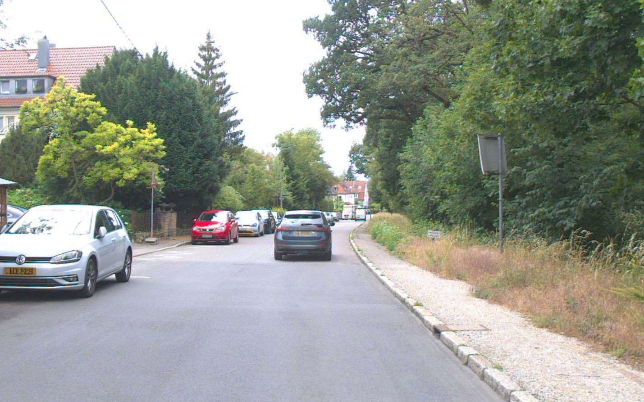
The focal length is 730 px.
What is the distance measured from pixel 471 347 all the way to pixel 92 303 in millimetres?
6091

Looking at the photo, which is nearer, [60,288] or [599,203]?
[60,288]

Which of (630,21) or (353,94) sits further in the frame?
(353,94)

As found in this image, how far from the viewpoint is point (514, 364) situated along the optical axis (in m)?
6.89

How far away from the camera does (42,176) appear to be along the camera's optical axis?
29.5 metres

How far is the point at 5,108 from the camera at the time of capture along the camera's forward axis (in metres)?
49.0

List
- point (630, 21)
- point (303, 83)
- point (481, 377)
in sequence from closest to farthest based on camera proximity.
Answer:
point (481, 377) < point (630, 21) < point (303, 83)

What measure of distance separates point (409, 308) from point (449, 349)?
3.08 m

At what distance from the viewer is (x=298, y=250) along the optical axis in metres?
21.0

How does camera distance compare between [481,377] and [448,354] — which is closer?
[481,377]

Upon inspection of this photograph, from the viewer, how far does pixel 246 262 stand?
20.5 m

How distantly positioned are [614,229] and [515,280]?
26.0 ft

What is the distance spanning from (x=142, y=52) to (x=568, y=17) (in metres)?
30.3

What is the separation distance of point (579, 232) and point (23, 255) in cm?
1419

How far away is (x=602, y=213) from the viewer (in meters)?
19.3

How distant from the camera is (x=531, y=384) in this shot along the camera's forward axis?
20.2 ft

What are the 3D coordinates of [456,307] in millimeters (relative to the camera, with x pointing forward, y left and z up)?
(10795, -1976, -1491)

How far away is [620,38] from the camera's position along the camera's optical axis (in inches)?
499

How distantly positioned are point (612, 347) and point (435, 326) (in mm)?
2284

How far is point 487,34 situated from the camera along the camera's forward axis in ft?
54.8

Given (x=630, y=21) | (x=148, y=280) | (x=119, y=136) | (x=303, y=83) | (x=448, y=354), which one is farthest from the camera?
(x=303, y=83)

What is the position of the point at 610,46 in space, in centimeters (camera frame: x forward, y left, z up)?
(1228, -478, 245)

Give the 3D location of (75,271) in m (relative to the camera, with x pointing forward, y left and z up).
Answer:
(11.22, 3.86, -1.05)
